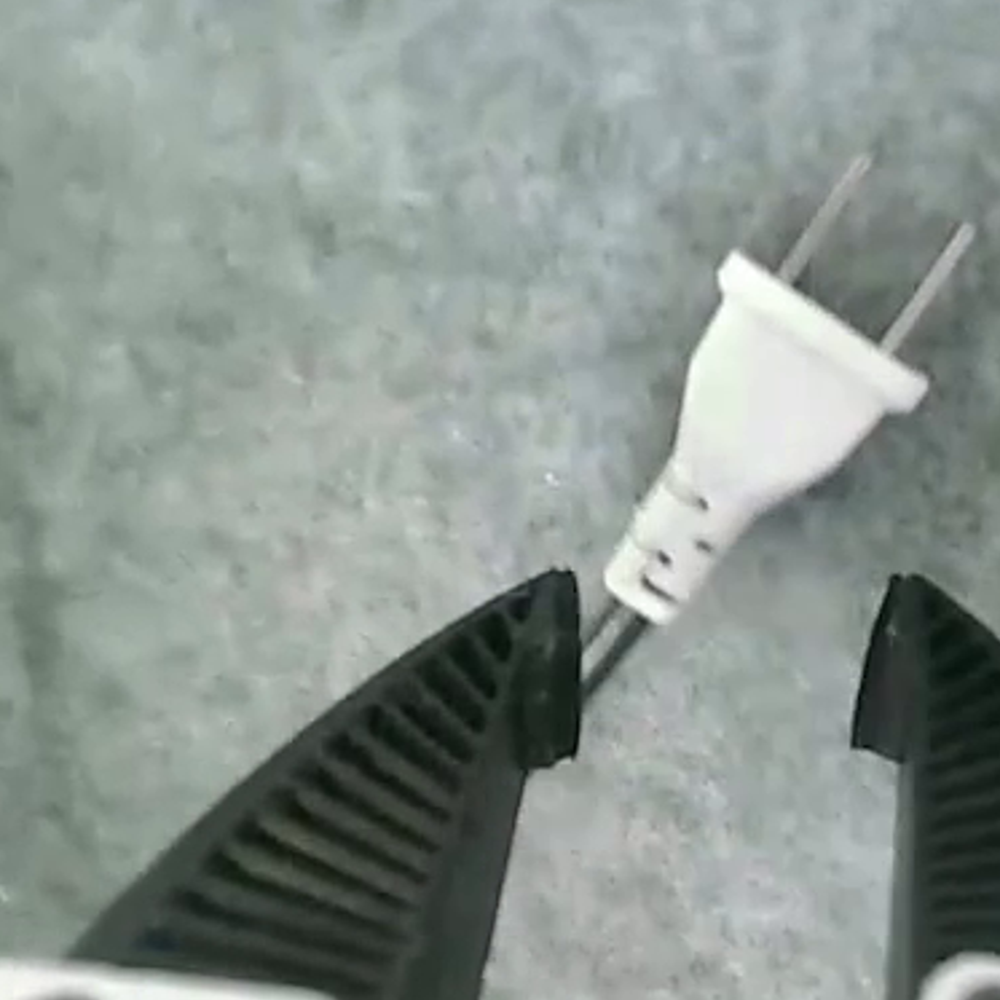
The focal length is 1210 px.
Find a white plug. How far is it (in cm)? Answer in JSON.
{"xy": [792, 387], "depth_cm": 12.2}
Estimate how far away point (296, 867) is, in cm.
8.7
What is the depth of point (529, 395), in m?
0.139
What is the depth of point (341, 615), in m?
0.146
